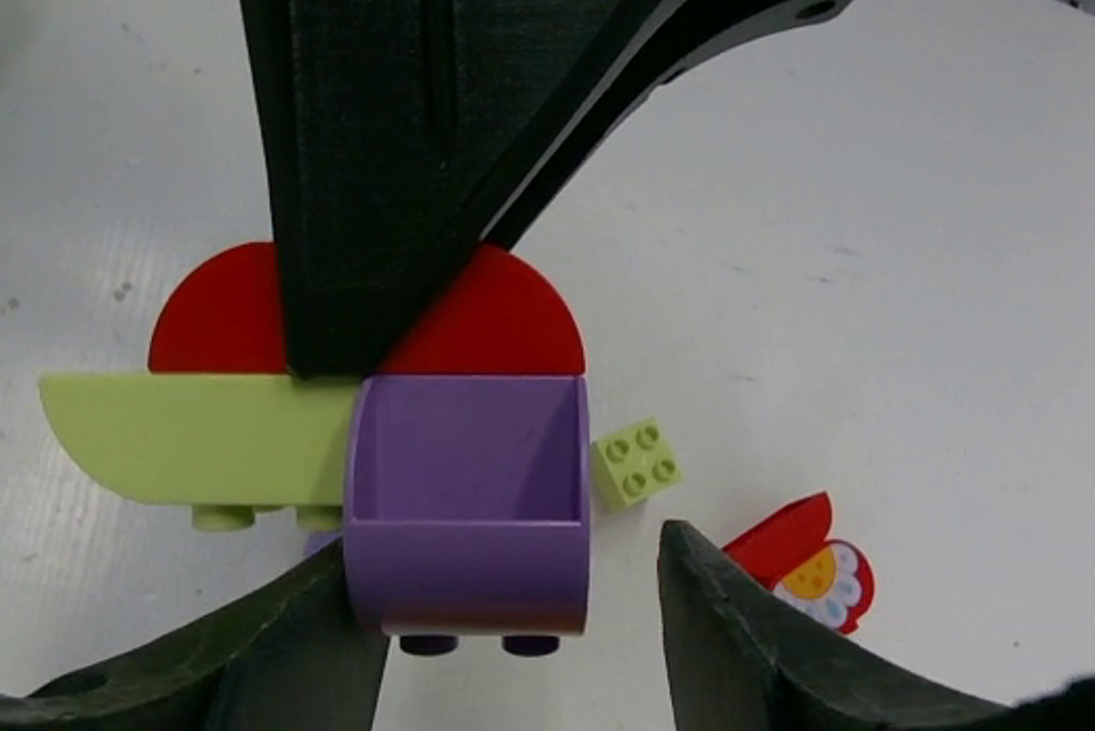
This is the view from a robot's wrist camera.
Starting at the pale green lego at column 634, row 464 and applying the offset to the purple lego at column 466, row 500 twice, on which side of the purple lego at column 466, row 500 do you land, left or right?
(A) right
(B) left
(B) left
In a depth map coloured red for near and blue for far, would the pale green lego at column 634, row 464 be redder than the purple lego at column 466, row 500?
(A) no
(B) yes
(A) no
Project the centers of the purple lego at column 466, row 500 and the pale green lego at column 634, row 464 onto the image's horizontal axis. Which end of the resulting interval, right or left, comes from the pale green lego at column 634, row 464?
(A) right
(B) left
(A) right
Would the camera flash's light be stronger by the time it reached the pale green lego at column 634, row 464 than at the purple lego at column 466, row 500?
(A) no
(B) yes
(A) no
